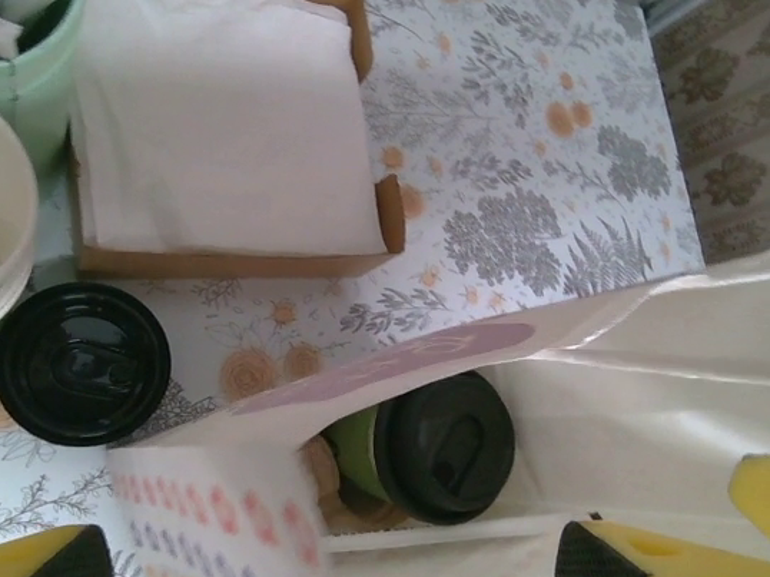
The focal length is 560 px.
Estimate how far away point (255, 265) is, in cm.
35.8
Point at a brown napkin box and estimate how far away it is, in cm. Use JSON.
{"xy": [235, 265], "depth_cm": 35.2}
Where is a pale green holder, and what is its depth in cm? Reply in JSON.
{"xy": [46, 79], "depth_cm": 21.8}
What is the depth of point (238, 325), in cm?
38.2
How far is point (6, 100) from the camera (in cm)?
21.1
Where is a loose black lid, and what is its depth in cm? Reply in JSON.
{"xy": [82, 362], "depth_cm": 31.4}
